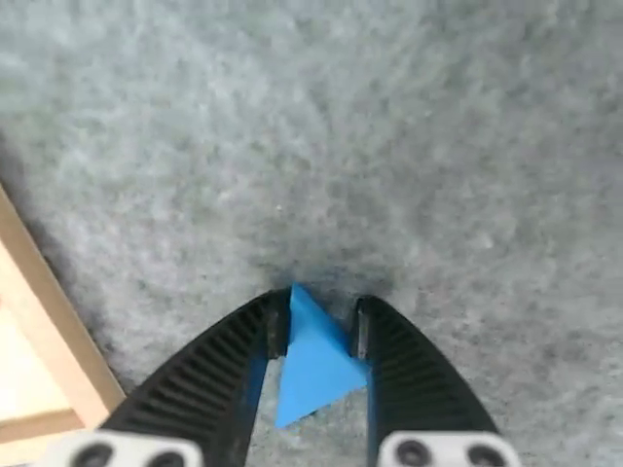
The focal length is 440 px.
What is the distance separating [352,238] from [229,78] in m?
0.050

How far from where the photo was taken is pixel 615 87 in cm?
9.9

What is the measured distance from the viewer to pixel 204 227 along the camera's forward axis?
117mm

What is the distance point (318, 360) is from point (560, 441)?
0.086 meters

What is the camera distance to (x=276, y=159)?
0.353 feet

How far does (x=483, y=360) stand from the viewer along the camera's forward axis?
13.1 centimetres

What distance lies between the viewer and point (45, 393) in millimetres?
143

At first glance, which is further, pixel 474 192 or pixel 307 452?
pixel 307 452

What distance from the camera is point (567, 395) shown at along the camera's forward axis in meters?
0.135

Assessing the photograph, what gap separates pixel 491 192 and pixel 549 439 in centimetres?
9.2

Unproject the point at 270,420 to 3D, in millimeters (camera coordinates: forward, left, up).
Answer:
(150, 12, -65)

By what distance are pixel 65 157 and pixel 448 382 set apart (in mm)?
103

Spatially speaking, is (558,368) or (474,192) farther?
(558,368)

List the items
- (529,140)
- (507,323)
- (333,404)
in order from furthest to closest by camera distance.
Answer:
(333,404) → (507,323) → (529,140)

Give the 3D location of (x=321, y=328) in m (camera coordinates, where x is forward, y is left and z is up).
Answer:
(0.127, -0.004, -0.029)

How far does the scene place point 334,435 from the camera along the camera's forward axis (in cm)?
15.0

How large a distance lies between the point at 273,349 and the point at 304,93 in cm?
6.5

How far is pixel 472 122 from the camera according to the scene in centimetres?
10.1

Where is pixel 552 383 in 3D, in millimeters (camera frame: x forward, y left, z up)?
(133, -74, -47)

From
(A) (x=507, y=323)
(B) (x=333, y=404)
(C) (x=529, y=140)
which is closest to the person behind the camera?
(C) (x=529, y=140)

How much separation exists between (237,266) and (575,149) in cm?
8.9

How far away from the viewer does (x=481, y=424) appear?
8.0 cm
